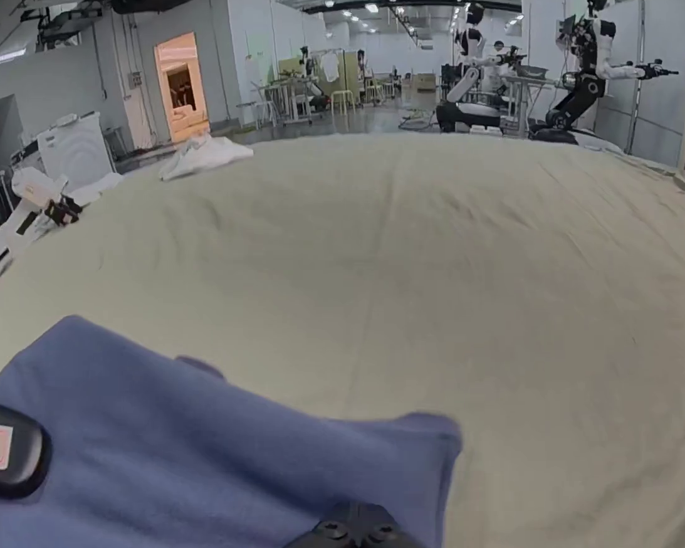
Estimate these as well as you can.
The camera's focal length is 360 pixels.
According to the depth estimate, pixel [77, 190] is 87.2 centimeters from the camera.
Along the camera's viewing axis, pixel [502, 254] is 30.1 centimeters out.
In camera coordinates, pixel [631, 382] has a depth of 16.2 centimeters.
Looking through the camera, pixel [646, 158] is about 224.7 centimeters away.
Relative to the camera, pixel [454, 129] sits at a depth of 367.9 centimeters.
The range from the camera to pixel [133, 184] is 87.7 centimeters.
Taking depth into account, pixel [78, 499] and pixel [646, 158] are 363.7 centimeters apart.
